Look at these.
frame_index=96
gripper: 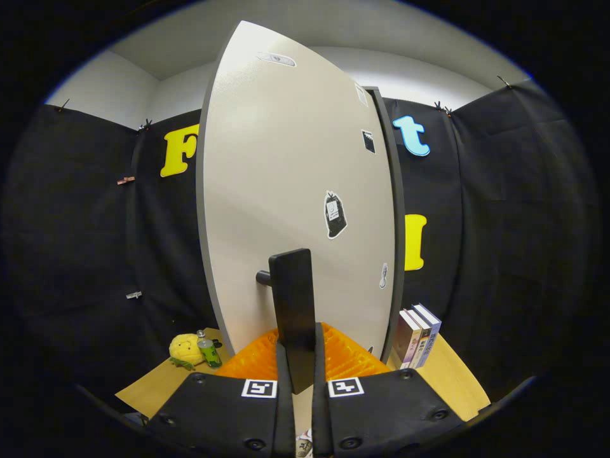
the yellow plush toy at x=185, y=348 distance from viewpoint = 22 inches
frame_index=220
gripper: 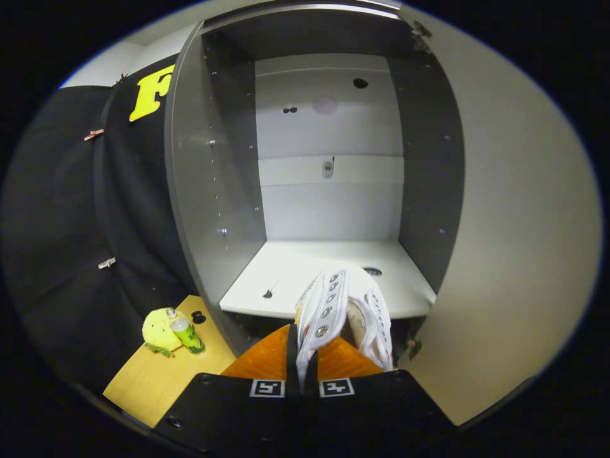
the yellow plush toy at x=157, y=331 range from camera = 16 inches
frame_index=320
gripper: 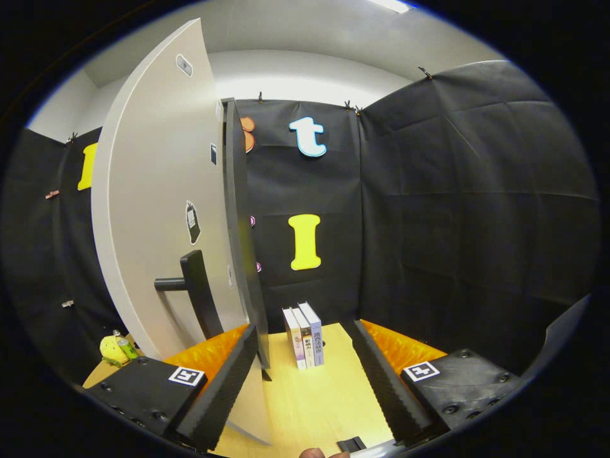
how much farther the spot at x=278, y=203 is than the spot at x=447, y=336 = 16 inches
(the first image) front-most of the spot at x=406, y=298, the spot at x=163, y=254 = the spot at x=163, y=254
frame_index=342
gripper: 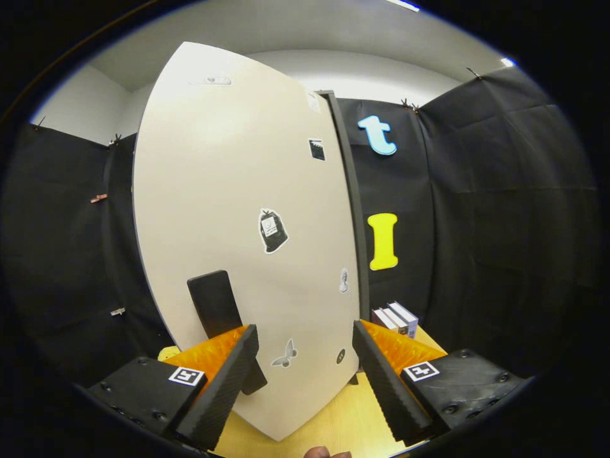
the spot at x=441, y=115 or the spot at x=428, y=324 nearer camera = the spot at x=441, y=115
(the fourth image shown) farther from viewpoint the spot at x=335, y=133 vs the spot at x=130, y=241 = the spot at x=130, y=241
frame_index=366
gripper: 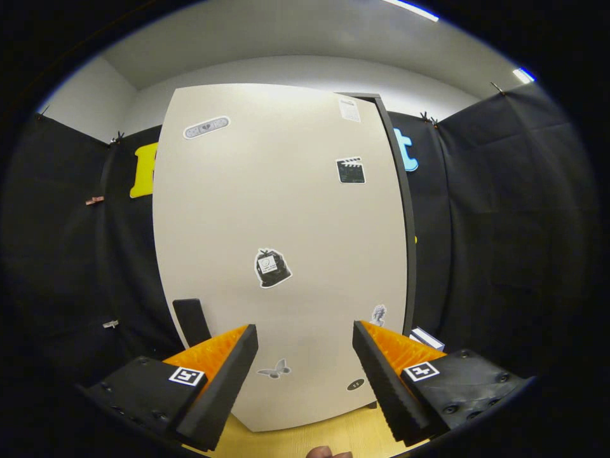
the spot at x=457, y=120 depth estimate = 31 inches
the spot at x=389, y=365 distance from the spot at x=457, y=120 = 54 inches
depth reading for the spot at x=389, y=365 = 3 inches
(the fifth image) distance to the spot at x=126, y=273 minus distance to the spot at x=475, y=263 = -5 inches
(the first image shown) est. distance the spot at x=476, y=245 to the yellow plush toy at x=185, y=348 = 59 inches
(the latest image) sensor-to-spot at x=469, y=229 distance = 34 inches
